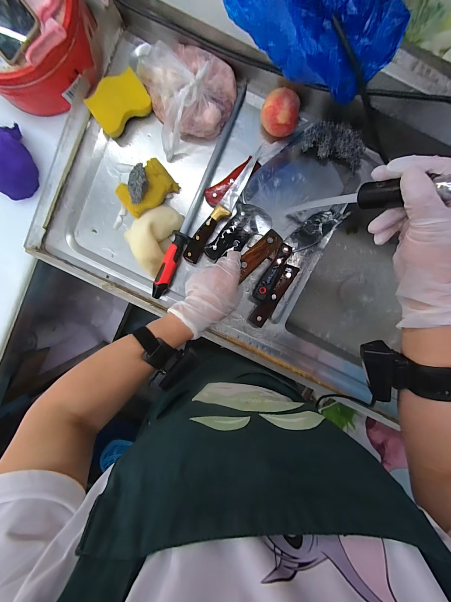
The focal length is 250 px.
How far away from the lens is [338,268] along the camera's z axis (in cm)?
68.6

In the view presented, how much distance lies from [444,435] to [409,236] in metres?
0.216

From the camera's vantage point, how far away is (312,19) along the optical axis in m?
0.328

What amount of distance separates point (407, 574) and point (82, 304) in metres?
1.431

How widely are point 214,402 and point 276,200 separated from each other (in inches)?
14.56

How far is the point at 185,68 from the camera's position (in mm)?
407

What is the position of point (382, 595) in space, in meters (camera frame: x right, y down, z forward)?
(0.086, 0.161, 0.137)

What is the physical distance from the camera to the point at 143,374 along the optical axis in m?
0.336

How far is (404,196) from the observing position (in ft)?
0.782

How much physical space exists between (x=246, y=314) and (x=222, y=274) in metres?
0.157

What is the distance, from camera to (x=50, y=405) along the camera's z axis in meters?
0.280

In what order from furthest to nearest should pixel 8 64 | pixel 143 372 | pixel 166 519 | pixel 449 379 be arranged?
pixel 8 64
pixel 143 372
pixel 449 379
pixel 166 519

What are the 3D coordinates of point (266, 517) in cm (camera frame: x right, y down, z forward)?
(2.6, 13.7, 15.8)

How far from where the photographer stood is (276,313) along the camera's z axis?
526 millimetres

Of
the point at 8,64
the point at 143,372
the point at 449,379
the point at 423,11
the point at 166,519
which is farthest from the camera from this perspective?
the point at 423,11

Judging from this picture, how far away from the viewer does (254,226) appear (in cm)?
48.9

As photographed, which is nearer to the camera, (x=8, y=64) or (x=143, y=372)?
(x=143, y=372)

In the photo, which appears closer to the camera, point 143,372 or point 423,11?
point 143,372

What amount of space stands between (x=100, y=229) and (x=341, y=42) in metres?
0.500

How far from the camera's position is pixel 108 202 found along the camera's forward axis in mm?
507

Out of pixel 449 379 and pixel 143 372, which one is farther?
pixel 143 372

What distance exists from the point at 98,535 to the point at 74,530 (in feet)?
0.104

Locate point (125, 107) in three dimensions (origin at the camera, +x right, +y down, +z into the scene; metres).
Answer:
(-0.181, -0.350, 0.453)
